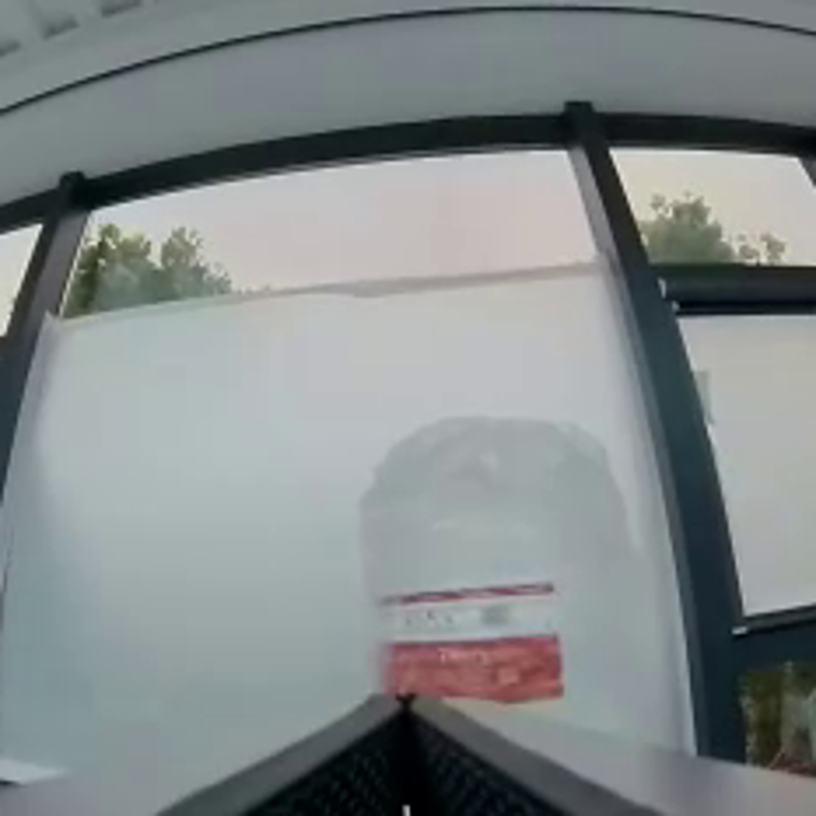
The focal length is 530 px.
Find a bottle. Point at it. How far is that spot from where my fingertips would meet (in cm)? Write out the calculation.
Where the fingertips would meet: at (433, 684), depth ≈ 11.0 cm
Bottle: at (488, 569), depth ≈ 43.7 cm
Ahead = object depth - fingertip depth = 43.7 - 11.0 = 32.7 cm
Right of the fingertips ≈ 7.0 cm
Down from the fingertips ≈ 5.5 cm
Total distance = √(ahead² + right² + down²) = √(32.7² + 7.0² + 5.5²) = 33.9 cm
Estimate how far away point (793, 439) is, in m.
1.046
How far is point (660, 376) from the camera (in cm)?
107.2
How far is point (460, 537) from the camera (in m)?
0.449
